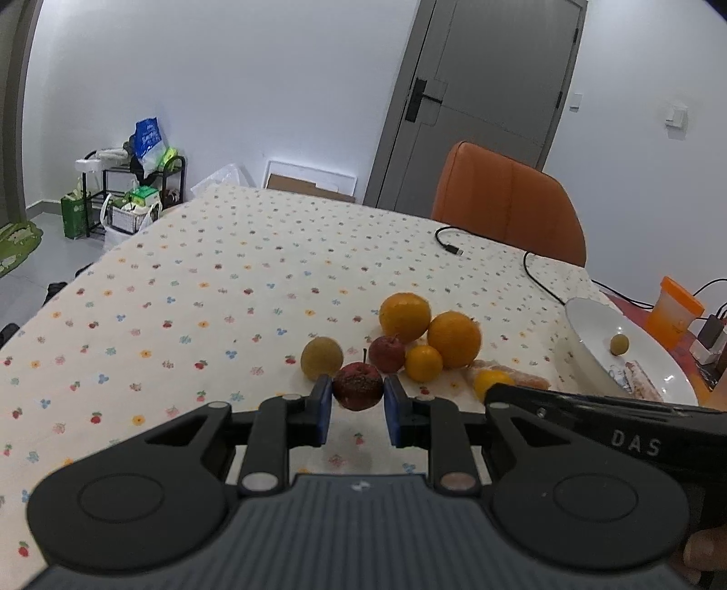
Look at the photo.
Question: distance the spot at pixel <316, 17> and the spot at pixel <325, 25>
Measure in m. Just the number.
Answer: 0.063

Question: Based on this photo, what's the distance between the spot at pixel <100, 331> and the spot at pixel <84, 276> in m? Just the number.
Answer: 0.079

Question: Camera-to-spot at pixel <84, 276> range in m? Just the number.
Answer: 0.213

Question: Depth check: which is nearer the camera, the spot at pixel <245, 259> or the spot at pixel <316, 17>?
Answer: spot at pixel <245, 259>

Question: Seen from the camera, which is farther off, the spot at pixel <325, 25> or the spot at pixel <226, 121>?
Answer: spot at pixel <226, 121>

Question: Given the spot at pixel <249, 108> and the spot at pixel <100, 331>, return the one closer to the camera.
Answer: spot at pixel <100, 331>

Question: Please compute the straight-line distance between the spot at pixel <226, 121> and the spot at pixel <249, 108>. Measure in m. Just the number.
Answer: 0.140

